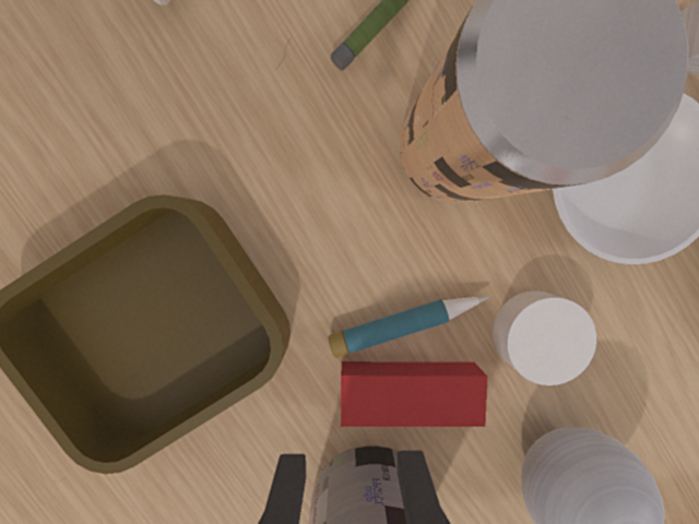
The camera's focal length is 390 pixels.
gripper advance to level with the bowl at (652, 194)	5 inches
left/right shift for the can at (545, 96)	right by 2 inches
in-plane offset from the gripper's centerline to the bowl at (652, 194)	right by 7 inches, up by 3 inches
nearest fingertip candidate the block at (413, 394) vs the cylinder at (544, 337)	the block
left or right from the gripper to the ball at (588, 480)	right
in-hand camera vertical offset from the gripper axis to the spot at (123, 485)	down by 4 inches
fingers to the marker at (399, 324) forward along the gripper's pointing direction	5 inches
